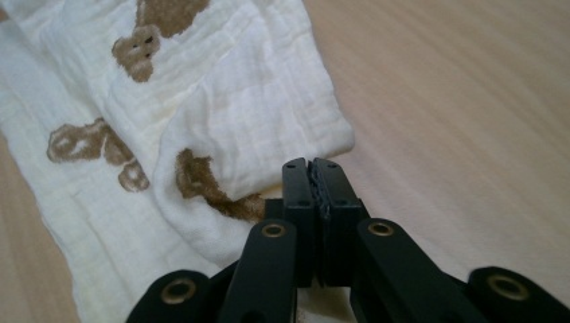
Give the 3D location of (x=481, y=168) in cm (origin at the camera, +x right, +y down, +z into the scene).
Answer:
(9.8, 0.4, 14.4)

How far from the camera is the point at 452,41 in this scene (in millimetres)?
182

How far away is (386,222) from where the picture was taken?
70 mm

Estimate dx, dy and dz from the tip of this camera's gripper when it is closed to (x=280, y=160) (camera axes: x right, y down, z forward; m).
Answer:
(-0.010, -0.007, 0.003)

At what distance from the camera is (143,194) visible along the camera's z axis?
147 millimetres

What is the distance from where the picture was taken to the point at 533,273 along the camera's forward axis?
4.86 inches

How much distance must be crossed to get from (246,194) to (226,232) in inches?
0.72

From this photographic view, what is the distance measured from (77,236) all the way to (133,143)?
0.179 ft

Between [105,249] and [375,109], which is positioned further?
[375,109]

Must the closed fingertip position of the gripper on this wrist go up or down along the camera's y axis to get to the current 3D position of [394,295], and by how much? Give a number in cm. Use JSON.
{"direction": "down", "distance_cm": 1.7}

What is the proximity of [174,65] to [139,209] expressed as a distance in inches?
2.88

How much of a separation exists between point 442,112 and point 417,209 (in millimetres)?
59

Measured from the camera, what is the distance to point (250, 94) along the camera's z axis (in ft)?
0.419

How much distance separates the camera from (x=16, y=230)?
143mm

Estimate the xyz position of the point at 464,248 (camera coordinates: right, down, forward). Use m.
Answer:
(0.080, 0.039, 0.129)

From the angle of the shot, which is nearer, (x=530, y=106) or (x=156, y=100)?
(x=156, y=100)

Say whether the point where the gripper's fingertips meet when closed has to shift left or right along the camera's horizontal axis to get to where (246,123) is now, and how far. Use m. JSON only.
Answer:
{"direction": "left", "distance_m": 0.024}

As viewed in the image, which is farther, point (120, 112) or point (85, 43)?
point (85, 43)

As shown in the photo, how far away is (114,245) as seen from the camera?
0.137 meters

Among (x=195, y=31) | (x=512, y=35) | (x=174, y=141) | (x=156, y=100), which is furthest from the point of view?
(x=512, y=35)

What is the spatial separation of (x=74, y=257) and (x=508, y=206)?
205mm

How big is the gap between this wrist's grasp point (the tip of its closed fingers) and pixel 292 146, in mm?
14

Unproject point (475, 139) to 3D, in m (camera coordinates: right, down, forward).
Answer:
(0.100, -0.011, 0.152)

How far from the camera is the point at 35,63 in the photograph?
0.188 meters

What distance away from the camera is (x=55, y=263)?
0.135 metres

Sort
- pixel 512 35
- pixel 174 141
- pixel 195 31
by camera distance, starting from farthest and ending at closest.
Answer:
pixel 512 35 > pixel 195 31 > pixel 174 141

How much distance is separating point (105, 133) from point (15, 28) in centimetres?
12.0
